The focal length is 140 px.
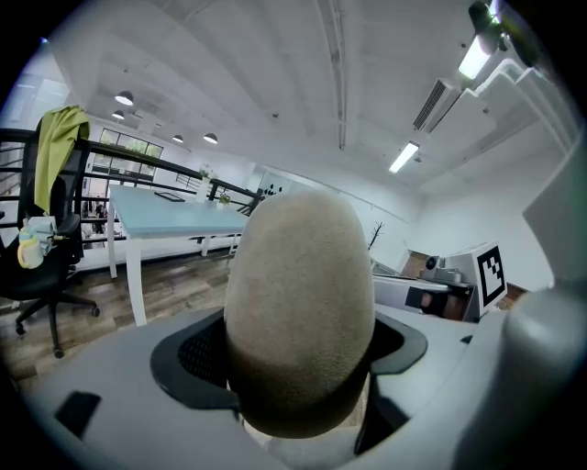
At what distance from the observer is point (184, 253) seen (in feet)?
4.714

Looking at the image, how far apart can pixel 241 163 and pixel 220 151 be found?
125.4 cm

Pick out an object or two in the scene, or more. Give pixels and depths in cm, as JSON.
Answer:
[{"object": "table", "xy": [174, 215], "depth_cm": 61.0}]

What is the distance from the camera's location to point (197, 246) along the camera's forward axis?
1679 mm

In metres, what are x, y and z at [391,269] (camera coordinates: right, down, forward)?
(2.755, 0.944, 3.385)

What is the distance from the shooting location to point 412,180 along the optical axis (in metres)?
3.005

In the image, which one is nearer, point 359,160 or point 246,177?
point 359,160

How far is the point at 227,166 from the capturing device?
475.7 centimetres

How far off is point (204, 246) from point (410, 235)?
189.45 inches

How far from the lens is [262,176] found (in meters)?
5.648

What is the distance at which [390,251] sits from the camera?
3.447 meters

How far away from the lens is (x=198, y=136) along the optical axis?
4.399 metres

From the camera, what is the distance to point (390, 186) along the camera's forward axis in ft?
11.234

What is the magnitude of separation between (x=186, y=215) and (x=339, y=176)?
4072 mm

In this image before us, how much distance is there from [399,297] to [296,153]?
4847mm

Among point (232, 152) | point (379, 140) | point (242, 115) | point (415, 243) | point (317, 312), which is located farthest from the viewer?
point (232, 152)

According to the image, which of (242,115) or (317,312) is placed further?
(242,115)

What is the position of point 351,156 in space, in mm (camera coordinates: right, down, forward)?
(1755, -2401, 3664)
